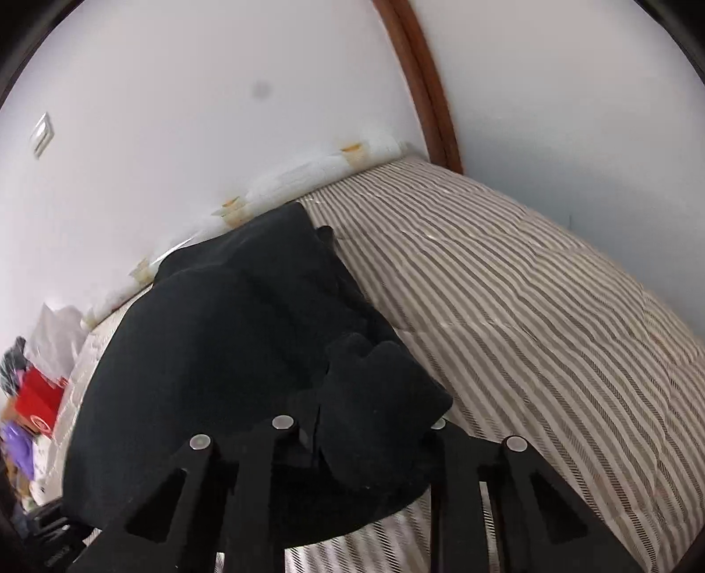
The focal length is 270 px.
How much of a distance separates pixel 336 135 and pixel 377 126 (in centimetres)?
8.7

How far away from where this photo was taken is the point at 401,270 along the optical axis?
0.830 feet

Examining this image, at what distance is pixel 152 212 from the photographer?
17.50 inches

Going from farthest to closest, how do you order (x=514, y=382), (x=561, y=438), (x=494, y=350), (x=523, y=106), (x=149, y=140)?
(x=149, y=140)
(x=523, y=106)
(x=494, y=350)
(x=514, y=382)
(x=561, y=438)

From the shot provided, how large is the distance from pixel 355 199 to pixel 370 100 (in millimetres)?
243

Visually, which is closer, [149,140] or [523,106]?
[523,106]

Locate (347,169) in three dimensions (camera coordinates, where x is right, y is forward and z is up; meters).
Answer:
(-0.011, 0.473, 0.216)

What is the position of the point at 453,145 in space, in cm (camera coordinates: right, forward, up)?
(21.1, 49.7, 30.2)

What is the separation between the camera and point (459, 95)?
0.388m

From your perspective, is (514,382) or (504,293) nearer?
(514,382)

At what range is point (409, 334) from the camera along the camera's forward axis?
195mm

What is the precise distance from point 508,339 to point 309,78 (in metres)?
0.533

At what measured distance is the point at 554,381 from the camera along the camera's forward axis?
5.00 inches

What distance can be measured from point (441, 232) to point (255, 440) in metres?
0.268

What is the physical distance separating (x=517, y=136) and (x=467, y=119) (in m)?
0.126

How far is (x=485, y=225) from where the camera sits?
0.883 feet

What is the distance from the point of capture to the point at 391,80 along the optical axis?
1.450ft

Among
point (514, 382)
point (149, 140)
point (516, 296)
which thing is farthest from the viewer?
point (149, 140)

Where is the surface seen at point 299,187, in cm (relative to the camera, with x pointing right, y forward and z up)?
(-9.7, 47.3, 18.2)

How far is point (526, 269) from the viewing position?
0.669 ft

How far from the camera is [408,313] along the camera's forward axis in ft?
0.690

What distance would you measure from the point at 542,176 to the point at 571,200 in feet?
0.208
